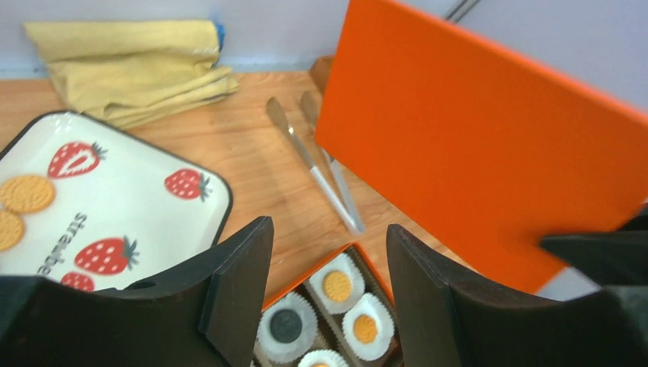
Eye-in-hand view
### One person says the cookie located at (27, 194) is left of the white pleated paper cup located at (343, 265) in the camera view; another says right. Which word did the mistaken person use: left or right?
right

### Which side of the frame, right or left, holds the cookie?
left

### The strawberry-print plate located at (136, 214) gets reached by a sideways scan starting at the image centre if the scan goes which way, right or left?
left

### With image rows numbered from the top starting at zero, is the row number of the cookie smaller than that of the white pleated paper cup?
yes

